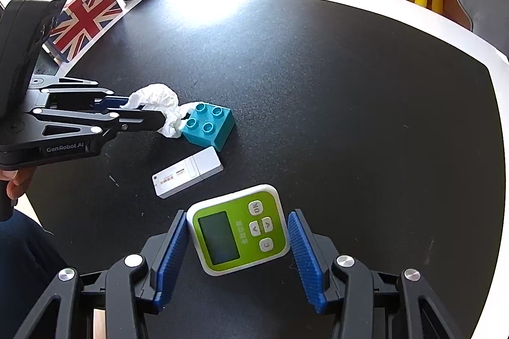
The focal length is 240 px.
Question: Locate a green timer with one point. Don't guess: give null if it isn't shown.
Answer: (238, 230)

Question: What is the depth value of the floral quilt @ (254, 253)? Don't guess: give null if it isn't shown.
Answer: null

